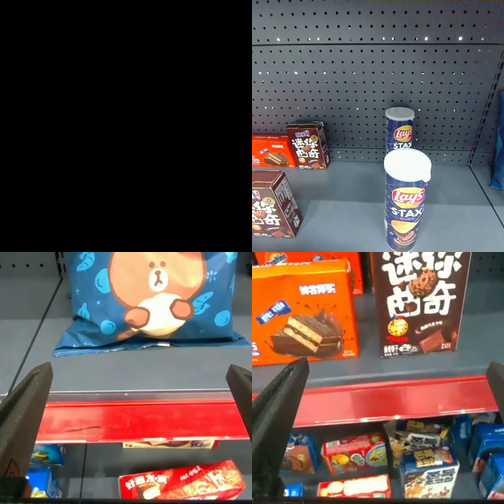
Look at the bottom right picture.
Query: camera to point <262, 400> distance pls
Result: 9.0 centimeters
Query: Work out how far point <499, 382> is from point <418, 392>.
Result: 11.9 centimeters
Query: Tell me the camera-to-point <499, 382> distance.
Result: 11.1 centimeters
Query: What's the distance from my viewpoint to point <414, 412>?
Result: 22.9 centimeters
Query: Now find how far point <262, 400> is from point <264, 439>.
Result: 1.9 centimeters
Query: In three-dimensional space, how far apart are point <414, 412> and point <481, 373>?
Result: 8.0 centimeters
